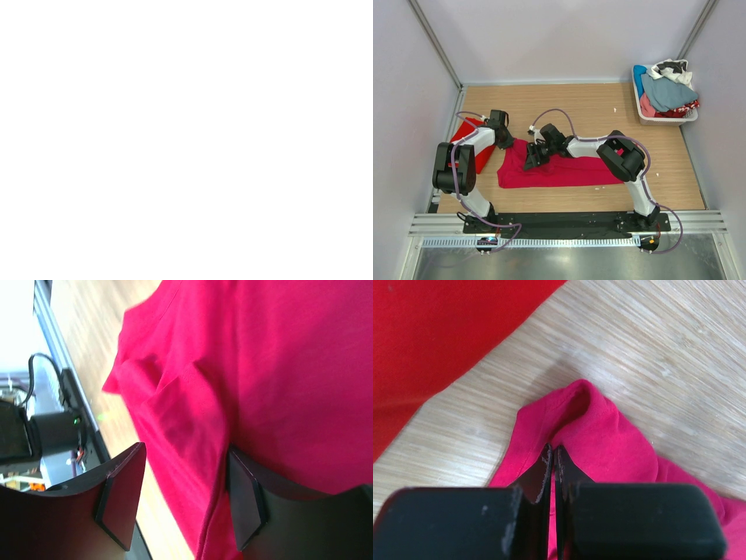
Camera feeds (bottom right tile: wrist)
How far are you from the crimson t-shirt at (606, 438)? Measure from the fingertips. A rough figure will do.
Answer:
4 centimetres
